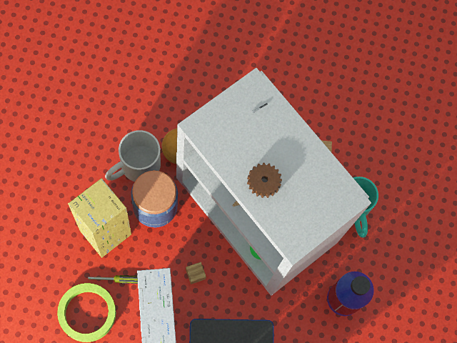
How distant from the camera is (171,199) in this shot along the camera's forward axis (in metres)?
1.516

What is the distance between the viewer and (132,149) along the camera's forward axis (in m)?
1.642

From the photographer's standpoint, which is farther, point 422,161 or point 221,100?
point 422,161

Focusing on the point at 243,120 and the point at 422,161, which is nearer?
the point at 243,120

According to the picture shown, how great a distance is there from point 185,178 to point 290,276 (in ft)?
0.871

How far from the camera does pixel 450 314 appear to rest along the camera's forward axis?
159.5 cm

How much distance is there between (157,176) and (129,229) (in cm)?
10.9

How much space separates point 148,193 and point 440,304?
56.3 centimetres

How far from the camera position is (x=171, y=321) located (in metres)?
1.293

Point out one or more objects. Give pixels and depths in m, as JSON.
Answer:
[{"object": "cube", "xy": [196, 273], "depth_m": 1.559}, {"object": "jar", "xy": [154, 199], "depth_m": 1.514}]

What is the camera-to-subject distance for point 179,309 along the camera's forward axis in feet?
5.141

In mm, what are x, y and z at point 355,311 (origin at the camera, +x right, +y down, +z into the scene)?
(221, 244, 1541)

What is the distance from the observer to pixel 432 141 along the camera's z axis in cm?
168.9

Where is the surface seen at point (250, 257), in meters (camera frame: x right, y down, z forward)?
(0.039, 0.154, 1.584)

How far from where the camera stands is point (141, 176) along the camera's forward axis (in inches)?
59.98

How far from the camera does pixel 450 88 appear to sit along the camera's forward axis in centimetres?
172.3

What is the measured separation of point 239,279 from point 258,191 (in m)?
0.315

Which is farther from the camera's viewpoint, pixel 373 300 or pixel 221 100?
pixel 373 300
